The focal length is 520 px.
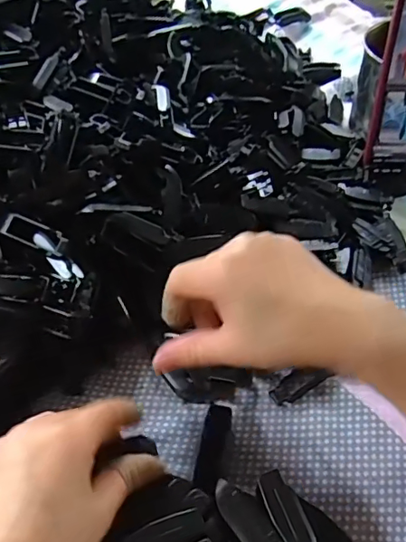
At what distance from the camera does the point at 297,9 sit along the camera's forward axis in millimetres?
672

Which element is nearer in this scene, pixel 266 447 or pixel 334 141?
pixel 266 447

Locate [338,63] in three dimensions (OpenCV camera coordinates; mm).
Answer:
(155, -232, 615)

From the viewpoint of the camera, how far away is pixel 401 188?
1.519 feet

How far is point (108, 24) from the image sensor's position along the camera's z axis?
0.499m

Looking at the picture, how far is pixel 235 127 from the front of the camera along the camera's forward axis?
18.05 inches

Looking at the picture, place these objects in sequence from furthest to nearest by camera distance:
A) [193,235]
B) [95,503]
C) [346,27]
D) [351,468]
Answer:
[346,27] → [193,235] → [351,468] → [95,503]

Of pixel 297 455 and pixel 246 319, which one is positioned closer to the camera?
pixel 246 319

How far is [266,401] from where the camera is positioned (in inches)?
13.30

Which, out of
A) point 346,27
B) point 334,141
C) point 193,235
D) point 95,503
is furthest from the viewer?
point 346,27

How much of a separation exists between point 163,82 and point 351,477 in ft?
1.164

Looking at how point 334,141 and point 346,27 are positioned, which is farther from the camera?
point 346,27

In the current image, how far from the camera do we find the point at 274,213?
0.400m

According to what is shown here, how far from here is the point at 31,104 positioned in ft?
1.367

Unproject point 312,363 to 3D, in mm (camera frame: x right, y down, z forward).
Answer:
(57, 48, 263)

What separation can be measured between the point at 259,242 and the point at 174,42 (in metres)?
0.293

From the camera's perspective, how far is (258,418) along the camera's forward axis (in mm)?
331

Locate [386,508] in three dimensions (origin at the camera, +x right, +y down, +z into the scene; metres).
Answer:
(0.110, 0.141, 0.288)

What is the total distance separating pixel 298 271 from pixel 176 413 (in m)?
0.131

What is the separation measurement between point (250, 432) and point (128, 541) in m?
0.102

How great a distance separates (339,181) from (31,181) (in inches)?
9.95

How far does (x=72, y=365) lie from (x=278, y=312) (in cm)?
16.3

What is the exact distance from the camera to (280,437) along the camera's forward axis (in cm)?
32.2
